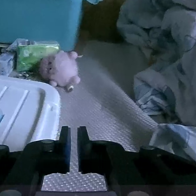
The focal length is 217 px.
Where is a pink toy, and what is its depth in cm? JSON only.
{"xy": [61, 68], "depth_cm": 33.6}
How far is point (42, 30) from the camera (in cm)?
45.3
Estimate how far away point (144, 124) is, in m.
0.266
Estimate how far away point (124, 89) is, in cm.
35.1
